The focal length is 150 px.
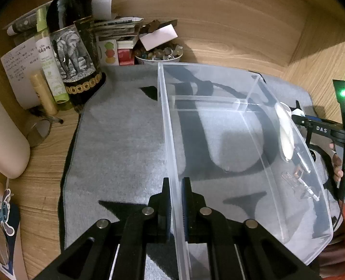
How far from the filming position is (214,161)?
0.604ft

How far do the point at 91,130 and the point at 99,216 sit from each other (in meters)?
0.124

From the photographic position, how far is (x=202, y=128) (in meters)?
0.215

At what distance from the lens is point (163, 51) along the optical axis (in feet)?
0.872

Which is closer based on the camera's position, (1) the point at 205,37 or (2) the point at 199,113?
(2) the point at 199,113

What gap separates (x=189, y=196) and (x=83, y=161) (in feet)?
0.503

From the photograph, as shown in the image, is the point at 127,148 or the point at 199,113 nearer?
the point at 127,148

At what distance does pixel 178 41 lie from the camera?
322 millimetres

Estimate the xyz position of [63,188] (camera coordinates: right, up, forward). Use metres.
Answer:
(-0.142, -0.061, 0.145)

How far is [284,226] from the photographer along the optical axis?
0.428 ft

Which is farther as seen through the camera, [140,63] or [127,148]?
[140,63]

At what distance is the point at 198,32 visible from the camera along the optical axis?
303 mm

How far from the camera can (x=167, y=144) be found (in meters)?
0.111

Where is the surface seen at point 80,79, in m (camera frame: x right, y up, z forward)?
(-0.136, 0.091, 0.174)

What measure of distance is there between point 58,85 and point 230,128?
0.306 meters

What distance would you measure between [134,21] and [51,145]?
0.837 feet

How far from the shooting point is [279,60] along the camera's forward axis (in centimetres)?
36.3
